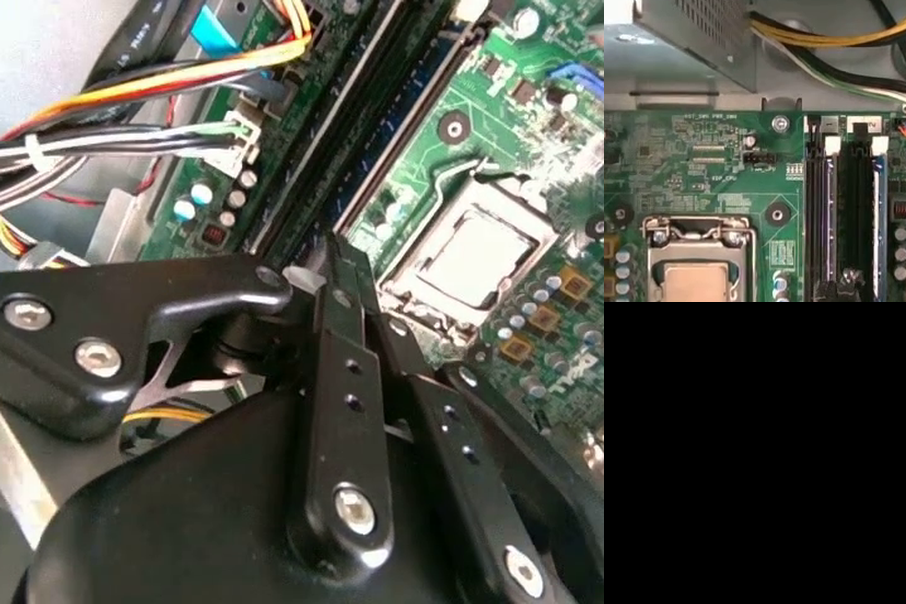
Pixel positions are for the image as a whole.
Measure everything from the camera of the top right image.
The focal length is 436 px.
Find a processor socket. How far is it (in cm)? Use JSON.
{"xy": [697, 294], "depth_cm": 20.1}
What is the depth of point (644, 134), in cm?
20.6
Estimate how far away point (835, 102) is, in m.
0.212
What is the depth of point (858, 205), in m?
0.195
